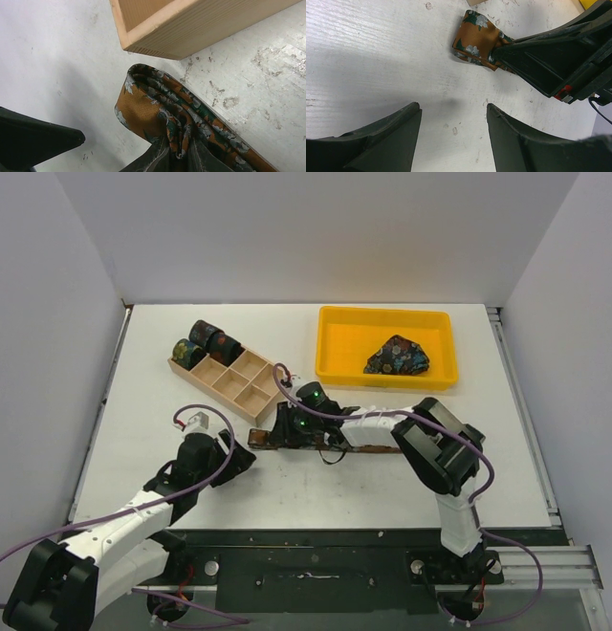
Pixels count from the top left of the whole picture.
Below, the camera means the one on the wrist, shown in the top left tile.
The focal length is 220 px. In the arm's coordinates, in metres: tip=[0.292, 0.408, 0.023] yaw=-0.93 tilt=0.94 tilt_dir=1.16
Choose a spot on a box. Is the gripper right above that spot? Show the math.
Box: pixel (172, 24)
Going straight down, the gripper lands at: (189, 137)
Gap right in the picture ≈ 0.021 m (measured in the arm's xy plane; from this camera angle, the point appears left of the landing spot)
Gap up in the picture ≈ 0.064 m
Picture right, in the arm's axes = (cos(yaw), sin(yaw)) = (cos(-0.93), sin(-0.93)) = (0.598, -0.802)
Picture up, in the arm's axes = (-sin(yaw), cos(yaw)) = (0.802, 0.598)
Move = gap right × picture right + gap up × picture up = 0.021 × (0.598, -0.802) + 0.064 × (0.802, 0.598) = (0.064, 0.021) m
Target = tip + move = (0.292, 0.408) + (0.064, 0.021) = (0.356, 0.429) m
Distance to move = √(0.064² + 0.021²) = 0.067 m
Lined up (within 0.02 m)? 0.067 ≥ 0.02, so no
